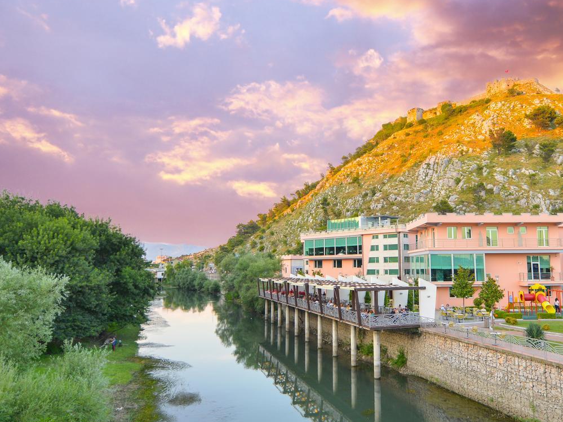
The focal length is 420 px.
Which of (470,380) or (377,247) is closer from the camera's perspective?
(470,380)

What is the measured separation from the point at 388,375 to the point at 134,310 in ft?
84.6

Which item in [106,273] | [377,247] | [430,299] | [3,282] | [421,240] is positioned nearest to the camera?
[3,282]

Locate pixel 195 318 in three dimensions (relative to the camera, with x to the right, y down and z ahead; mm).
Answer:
(-14465, 18087, 70567)

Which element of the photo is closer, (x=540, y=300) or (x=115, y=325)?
(x=540, y=300)

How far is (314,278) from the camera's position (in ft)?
184

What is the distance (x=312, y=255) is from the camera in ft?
246

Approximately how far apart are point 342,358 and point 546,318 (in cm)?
1790

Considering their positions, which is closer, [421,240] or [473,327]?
[473,327]

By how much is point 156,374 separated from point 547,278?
40250mm

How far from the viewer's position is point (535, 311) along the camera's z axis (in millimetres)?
40563

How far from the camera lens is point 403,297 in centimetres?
3534

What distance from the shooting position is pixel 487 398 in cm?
2413

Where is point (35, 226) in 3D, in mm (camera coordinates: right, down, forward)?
(-21149, 1369, 36020)

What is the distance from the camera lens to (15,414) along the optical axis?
13.6 m

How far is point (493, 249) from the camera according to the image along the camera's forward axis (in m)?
44.4

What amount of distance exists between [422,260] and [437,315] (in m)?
10.7

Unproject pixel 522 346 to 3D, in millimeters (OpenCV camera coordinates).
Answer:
(13536, 7612, 23748)

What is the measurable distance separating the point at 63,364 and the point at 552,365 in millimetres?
22345

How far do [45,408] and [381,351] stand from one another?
27589 mm

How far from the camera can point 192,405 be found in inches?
1082

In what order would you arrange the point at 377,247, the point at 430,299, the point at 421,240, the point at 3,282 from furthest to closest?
the point at 377,247 → the point at 421,240 → the point at 430,299 → the point at 3,282

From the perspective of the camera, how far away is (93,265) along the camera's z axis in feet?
132
